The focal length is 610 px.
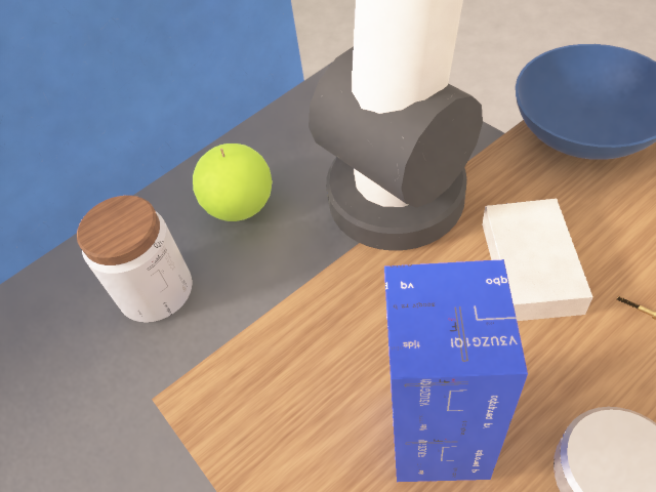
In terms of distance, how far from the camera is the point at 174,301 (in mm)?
579

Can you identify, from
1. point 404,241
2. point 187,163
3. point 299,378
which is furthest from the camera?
point 187,163

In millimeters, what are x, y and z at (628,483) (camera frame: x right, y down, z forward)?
(209, 165, 426)

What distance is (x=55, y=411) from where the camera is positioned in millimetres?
545

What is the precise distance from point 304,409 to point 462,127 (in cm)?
27.9

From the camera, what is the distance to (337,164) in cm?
64.1

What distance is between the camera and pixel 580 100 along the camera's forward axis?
0.702 meters

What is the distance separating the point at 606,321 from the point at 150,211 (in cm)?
40.9

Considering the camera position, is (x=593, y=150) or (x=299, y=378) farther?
(x=593, y=150)

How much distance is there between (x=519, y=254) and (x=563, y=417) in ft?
0.475

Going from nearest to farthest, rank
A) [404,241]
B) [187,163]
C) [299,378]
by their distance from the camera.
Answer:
1. [299,378]
2. [404,241]
3. [187,163]

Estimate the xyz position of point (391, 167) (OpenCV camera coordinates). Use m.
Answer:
(0.053, -0.066, 0.517)

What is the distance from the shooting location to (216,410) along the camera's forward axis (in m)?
0.528

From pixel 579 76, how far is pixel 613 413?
0.409 metres

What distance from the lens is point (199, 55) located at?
820 mm

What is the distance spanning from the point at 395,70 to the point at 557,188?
0.252 metres

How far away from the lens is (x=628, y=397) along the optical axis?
49.7 centimetres

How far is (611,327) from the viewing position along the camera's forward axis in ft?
1.757

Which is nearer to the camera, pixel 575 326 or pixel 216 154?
pixel 575 326

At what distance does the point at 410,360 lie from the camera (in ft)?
1.091

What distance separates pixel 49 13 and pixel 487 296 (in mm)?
565

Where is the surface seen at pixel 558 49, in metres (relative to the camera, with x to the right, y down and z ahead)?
(0.257, -0.220, 0.687)

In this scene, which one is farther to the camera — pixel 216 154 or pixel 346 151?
pixel 216 154
